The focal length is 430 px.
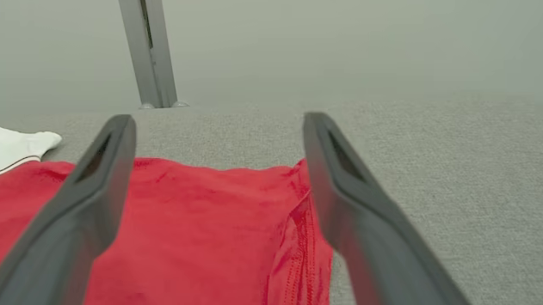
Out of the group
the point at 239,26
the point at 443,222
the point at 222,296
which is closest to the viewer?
the point at 222,296

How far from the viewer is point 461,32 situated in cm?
78.2

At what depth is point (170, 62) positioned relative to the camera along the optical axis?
31.24 inches

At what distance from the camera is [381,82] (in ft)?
2.715

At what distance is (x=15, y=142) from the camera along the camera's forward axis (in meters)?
0.437

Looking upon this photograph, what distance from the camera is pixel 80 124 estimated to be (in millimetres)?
486

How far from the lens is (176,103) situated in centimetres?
83.1

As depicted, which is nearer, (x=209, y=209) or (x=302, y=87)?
(x=209, y=209)

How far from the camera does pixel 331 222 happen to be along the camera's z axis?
94 mm

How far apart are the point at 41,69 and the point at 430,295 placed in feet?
2.912

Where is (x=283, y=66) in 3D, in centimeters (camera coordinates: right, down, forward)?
(2.3, -16.2, 80.4)

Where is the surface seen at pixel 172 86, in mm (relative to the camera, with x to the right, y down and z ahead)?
(-195, -129, 821)

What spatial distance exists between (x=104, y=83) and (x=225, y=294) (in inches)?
25.81

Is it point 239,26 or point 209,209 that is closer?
point 209,209

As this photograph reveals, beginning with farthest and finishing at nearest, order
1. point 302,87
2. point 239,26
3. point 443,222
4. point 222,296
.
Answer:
point 302,87 → point 239,26 → point 443,222 → point 222,296

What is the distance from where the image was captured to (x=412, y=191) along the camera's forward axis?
362 millimetres

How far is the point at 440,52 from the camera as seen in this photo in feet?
2.625

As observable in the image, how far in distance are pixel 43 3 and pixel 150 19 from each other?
208 mm

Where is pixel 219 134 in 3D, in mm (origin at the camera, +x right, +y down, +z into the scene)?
(-55, -18, 448)

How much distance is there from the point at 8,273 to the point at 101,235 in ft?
0.072

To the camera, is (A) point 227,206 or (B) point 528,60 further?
(B) point 528,60

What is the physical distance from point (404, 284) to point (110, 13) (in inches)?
30.99

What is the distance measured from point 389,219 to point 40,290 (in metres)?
0.060
